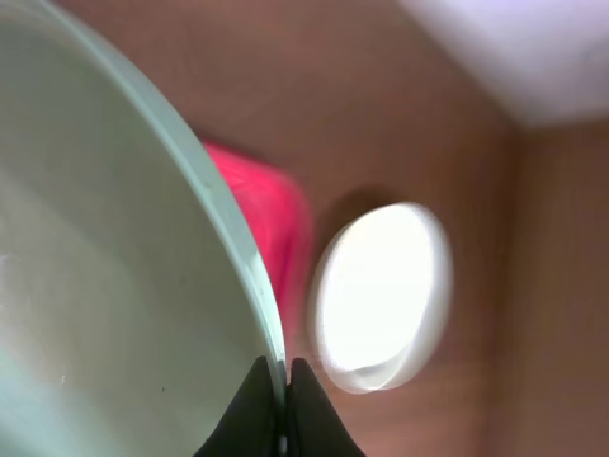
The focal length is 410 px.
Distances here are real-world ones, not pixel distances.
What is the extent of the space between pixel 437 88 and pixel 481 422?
0.497 m

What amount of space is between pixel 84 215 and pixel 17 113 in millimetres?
27

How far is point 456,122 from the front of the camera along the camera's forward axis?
1.819 ft

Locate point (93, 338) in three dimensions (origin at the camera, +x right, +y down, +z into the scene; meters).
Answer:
(-0.057, 0.029, 0.107)

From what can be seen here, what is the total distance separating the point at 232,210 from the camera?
92 millimetres

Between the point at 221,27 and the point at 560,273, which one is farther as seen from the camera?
the point at 560,273

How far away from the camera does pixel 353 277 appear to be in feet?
1.334

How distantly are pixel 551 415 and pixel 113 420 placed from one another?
0.686 m

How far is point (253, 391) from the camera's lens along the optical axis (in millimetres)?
74

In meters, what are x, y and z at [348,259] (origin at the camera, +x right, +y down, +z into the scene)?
(0.041, 0.030, 0.397)

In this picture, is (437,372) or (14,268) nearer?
(14,268)

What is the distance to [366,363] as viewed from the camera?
42.9 cm

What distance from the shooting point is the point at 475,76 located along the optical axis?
590mm

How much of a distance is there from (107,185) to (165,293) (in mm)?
29

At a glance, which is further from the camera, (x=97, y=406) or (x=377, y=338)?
(x=377, y=338)

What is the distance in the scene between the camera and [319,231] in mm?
381

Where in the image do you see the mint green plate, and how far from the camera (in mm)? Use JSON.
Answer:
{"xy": [45, 254], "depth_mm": 100}

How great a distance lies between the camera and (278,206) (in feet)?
1.116
